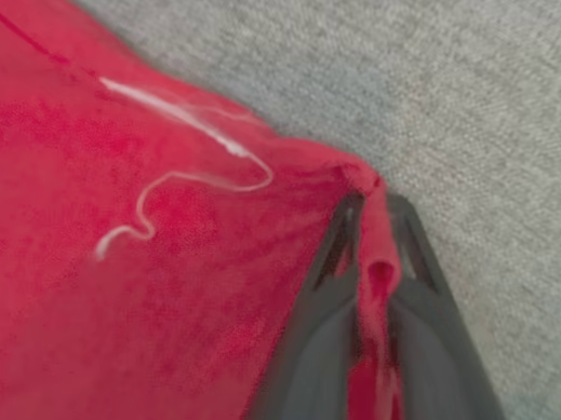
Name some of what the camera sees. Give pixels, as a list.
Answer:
- loose white thread [181, 178]

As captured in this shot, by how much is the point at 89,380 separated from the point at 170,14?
0.224ft

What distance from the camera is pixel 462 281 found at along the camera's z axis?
97 millimetres

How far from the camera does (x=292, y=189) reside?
0.314 ft

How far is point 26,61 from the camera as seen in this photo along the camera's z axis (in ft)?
0.318

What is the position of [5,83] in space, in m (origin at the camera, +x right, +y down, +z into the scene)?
(-0.048, -0.022, 0.098)

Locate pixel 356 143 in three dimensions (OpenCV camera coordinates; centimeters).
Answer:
(1.4, -1.2, 9.6)

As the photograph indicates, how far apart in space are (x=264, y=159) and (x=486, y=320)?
0.168 ft

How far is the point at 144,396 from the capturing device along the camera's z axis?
10.4 cm

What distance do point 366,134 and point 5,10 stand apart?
6.7 cm

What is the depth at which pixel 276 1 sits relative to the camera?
3.69 inches

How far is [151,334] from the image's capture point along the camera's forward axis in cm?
10.2

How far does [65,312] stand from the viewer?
103mm

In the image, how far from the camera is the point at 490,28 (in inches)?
3.55

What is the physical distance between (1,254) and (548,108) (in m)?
0.103
